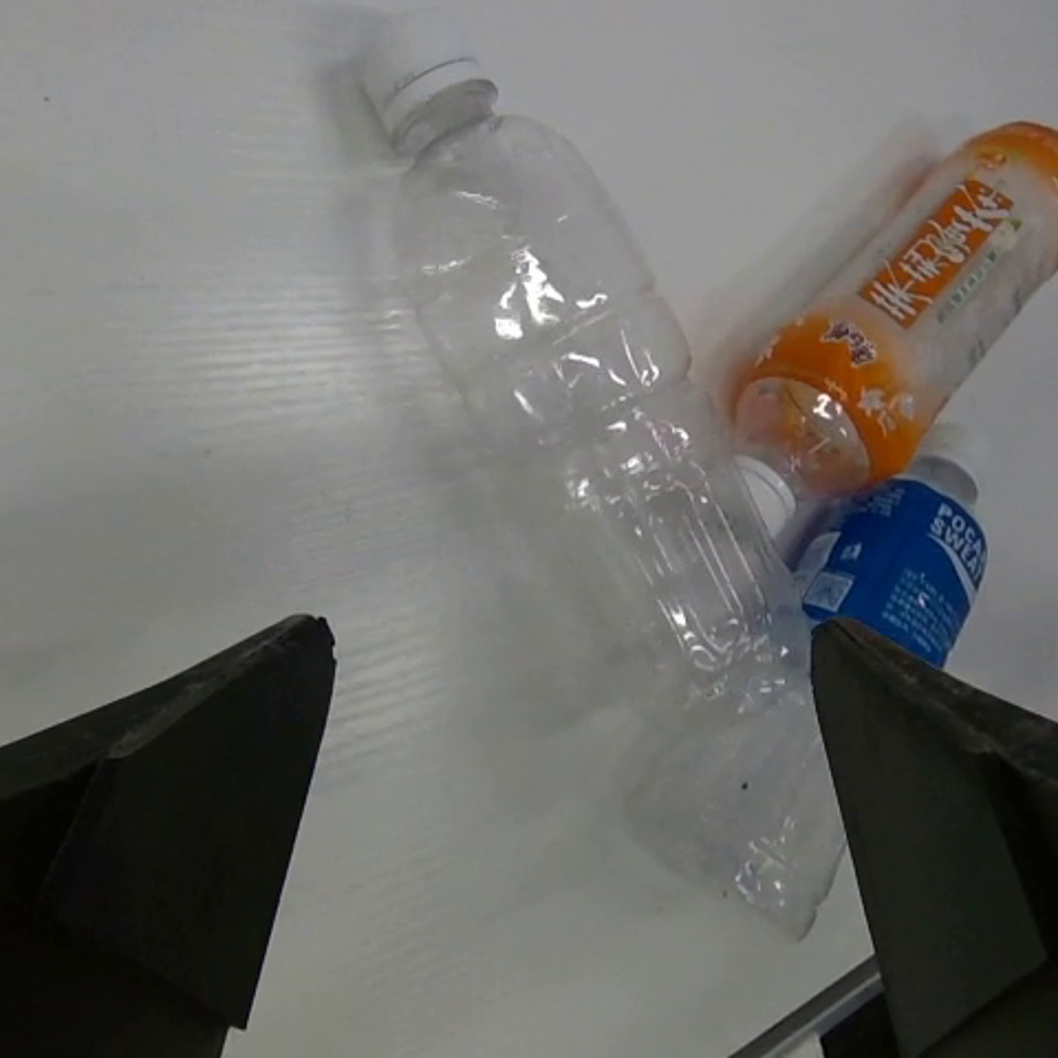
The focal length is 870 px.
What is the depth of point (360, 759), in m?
0.256
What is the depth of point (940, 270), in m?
0.308
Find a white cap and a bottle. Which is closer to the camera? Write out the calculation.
White cap: at (415, 54), depth: about 21.8 cm
Bottle: at (836, 406), depth: about 28.8 cm
Comparison: 21.8 < 28.8
Closer to the camera: white cap
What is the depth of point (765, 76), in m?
0.327
